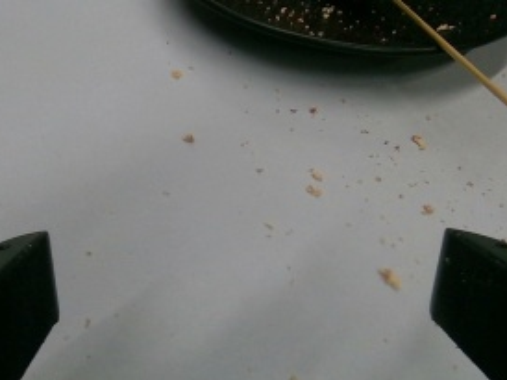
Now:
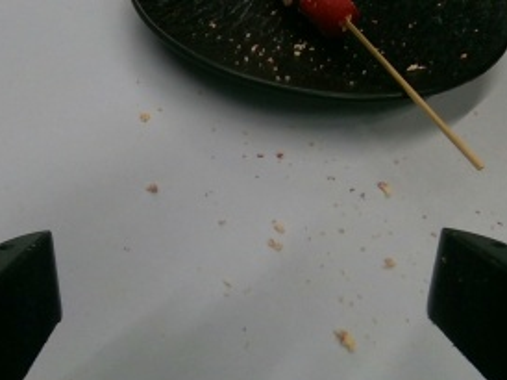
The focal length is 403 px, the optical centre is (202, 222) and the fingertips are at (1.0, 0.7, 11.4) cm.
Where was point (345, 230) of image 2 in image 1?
[382, 179]
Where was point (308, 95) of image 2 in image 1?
[341, 48]
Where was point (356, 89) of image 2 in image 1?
[388, 44]
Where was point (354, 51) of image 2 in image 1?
[382, 14]
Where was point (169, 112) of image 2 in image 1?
[200, 70]
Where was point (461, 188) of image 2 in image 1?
[494, 142]
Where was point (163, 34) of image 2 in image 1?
out of view
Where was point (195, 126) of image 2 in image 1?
[226, 83]
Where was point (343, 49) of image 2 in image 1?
[370, 13]
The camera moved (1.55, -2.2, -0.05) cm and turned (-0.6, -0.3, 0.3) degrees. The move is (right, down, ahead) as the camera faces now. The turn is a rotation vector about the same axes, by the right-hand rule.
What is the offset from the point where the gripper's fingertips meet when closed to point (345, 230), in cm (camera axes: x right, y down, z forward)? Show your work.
Match in image 1: (382, 179)
Lens distortion: small
With the camera's turn undone = (382, 179) rotated by (0.6, 0.3, -0.3) degrees = (385, 174)
Shift in y = 174 - 230 = -56 px
Pixels from centre = 174 - 222 = -48 px
Depth = (focal length * move down - pixels from centre * move ahead) / shift = (403 * (-2.2) - (-48) * (-0.05)) / (-56) = (-886.6 - 2.4) / (-56) = -889 / (-56) = 15.9 cm
Right of the camera = (x - centre x) * depth / focal length = (345 - 202) * 15.9 / 403 = 5.6 cm
Down from the camera = (y - centre y) * depth / focal length = (230 - 222) * 15.9 / 403 = 0.3 cm
Offset = (right, down, depth) - fingertips = (5.6, 0.3, 15.9) - (1.0, 0.7, 11.4) = (4.6, -0.4, 4.5) cm
Between the fingers? no
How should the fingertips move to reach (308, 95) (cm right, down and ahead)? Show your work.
Match in image 1: (341, 48)
Lens distortion: small
With the camera's turn undone = (341, 48) rotated by (0.6, 0.3, -0.3) degrees = (343, 42)
Shift in y = 42 - 95 = -53 px
Pixels from centre = 42 - 222 = -180 px
Depth = (focal length * move down - pixels from centre * move ahead) / shift = (403 * (-2.2) - (-180) * (-0.05)) / (-53) = (-886.6 - 9) / (-53) = -895.6 / (-53) = 16.9 cm
Right of the camera = (x - centre x) * depth / focal length = (308 - 202) * 16.9 / 403 = 4.4 cm
Down from the camera = (y - centre y) * depth / focal length = (95 - 222) * 16.9 / 403 = -5.3 cm
Offset = (right, down, depth) - fingertips = (4.4, -5.3, 16.9) - (1.0, 0.7, 11.4) = (3.4, -6.0, 5.5) cm
Between the fingers? no
